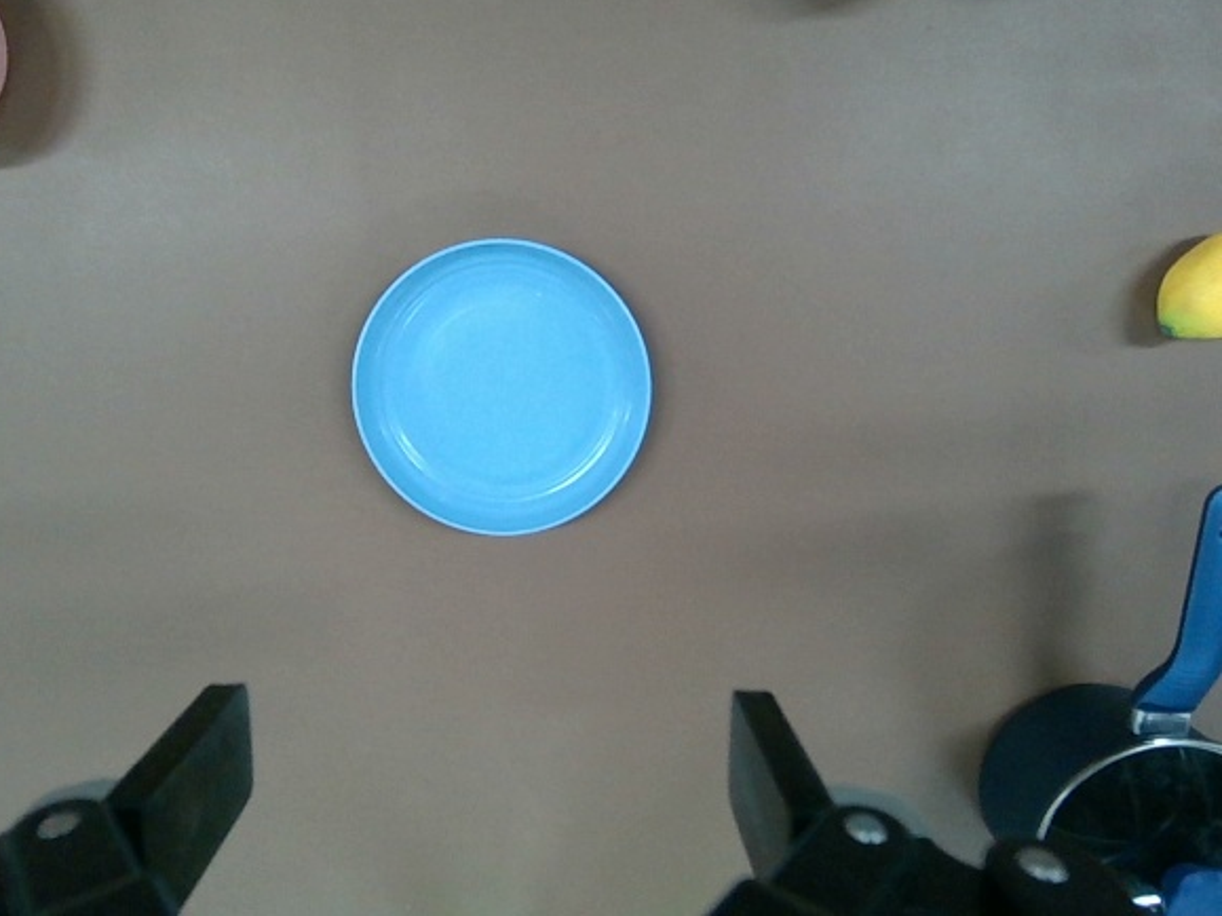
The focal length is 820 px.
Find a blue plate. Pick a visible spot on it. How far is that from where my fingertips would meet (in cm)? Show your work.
Where the fingertips would meet: at (498, 710), depth ≈ 16.4 cm
Blue plate: at (501, 366), depth ≈ 56.1 cm
Forward = object depth − fingertip depth = 56.1 − 16.4 = 39.7 cm
Right of the fingertips ≈ -2.4 cm
Down from the fingertips ≈ -9.2 cm
Distance = √(forward² + right² + down²) = √(39.7² + (-2.4)² + (-9.2)²) = 40.8 cm
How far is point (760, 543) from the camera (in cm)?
58.5
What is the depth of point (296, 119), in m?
0.54
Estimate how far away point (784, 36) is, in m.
0.53
